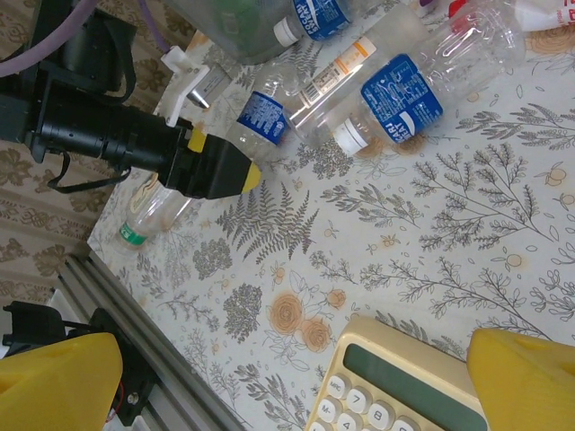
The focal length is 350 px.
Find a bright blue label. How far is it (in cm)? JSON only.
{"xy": [404, 105], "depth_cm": 28.3}
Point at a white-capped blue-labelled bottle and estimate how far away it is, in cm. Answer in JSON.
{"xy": [480, 44], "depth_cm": 30.9}
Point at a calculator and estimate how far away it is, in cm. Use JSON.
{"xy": [388, 381], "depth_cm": 25.0}
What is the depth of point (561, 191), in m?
0.244
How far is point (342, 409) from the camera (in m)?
0.264
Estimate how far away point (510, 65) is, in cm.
29.5
